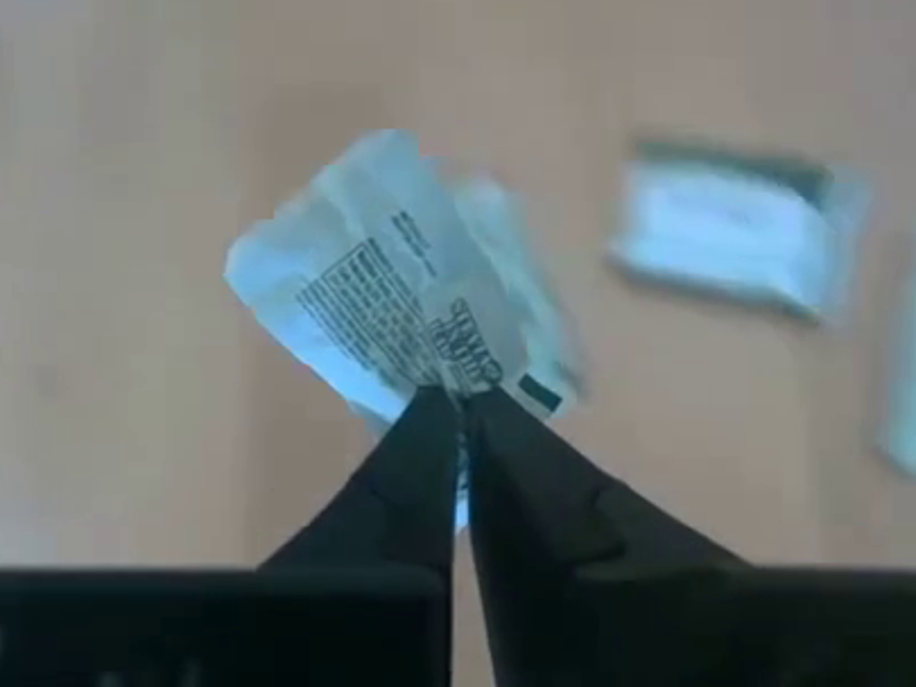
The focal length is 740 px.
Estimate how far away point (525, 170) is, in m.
0.201
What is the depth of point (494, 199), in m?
0.201
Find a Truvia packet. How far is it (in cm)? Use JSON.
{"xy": [740, 220], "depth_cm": 18.4}
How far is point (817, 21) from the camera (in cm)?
19.3
